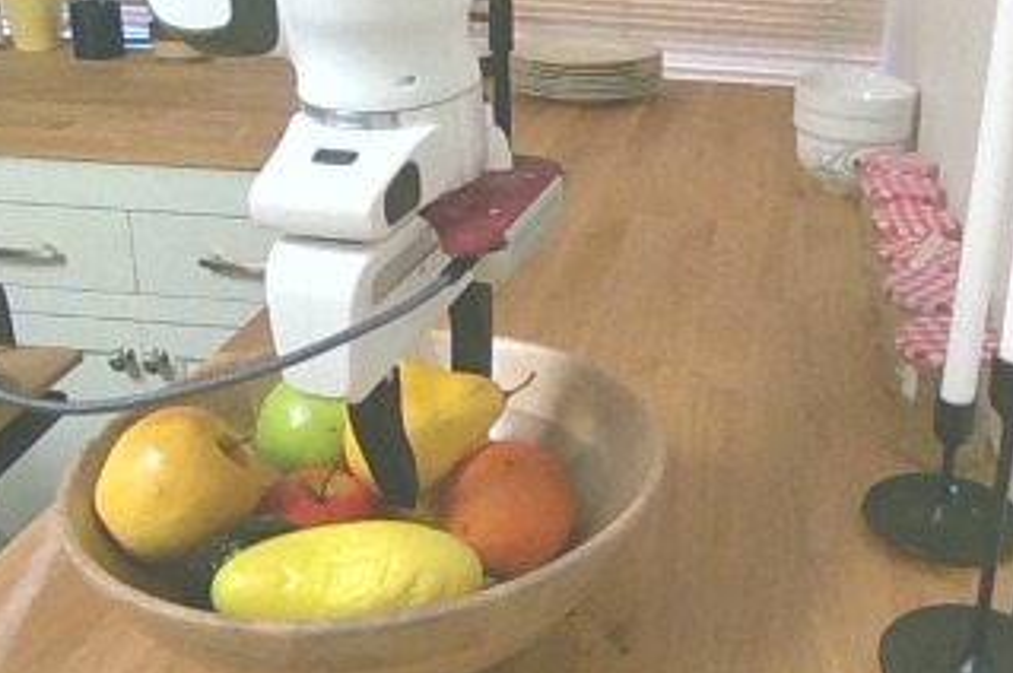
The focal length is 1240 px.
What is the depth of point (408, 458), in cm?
64.5
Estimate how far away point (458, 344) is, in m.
0.714
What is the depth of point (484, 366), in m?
0.722
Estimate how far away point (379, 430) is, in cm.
62.8
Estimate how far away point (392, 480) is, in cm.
64.9
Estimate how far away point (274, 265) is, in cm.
55.5
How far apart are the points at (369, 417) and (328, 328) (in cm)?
8.7
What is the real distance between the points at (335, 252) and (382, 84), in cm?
7.9
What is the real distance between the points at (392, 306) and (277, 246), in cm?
6.4
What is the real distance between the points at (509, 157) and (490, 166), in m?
0.019
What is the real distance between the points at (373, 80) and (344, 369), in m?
0.131
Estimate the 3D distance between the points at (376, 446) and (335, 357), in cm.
9.5
